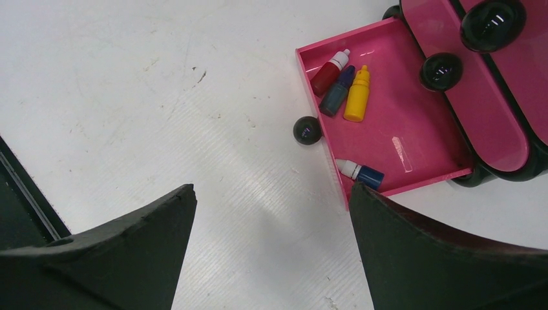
(1) Would the shallow glossy pink plastic drawer near (413, 97) appear on the right or left if this photo were shown unmirrored?
Solution: Right.
(2) Which image half, right or left, should the arm drop a lid in so it shares a side with the part of the shallow glossy pink plastic drawer near (413, 97)?
Solution: Right.
